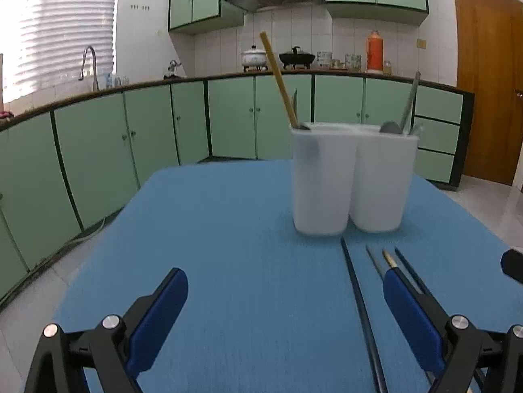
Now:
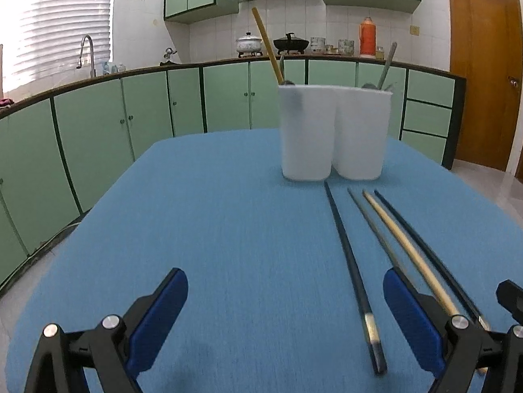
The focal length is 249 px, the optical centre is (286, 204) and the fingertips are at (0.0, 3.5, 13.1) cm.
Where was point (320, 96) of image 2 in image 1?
[339, 142]
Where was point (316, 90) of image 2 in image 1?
[335, 135]
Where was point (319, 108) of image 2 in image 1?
[337, 156]
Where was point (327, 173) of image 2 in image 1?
[343, 226]
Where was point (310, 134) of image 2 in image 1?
[327, 186]
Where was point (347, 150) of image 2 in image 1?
[365, 199]
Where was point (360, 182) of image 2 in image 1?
[378, 236]
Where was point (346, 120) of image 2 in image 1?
[366, 167]
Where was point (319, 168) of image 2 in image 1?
[335, 221]
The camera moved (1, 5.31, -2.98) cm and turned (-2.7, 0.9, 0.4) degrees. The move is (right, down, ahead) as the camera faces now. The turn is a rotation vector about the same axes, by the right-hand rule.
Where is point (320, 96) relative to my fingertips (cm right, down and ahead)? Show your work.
Same point in image 1: (339, 142)
Lens distortion: too large to triangulate
Estimated depth ≈ 27.3 cm
Right of the camera ≈ 4.0 cm
Down from the camera ≈ -12.8 cm
From the fingertips = (right, down, depth) - fingertips = (4.0, -12.8, 27.3) - (0.0, 3.5, 13.1) = (4.0, -16.3, 14.2) cm
Between the fingers? no
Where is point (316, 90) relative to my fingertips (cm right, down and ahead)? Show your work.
Same point in image 1: (335, 135)
Lens distortion: too large to triangulate
Estimated depth ≈ 26.9 cm
Right of the camera ≈ 3.6 cm
Down from the camera ≈ -13.5 cm
From the fingertips = (right, down, depth) - fingertips = (3.6, -13.5, 26.9) - (0.0, 3.5, 13.1) = (3.6, -17.0, 13.8) cm
Between the fingers? no
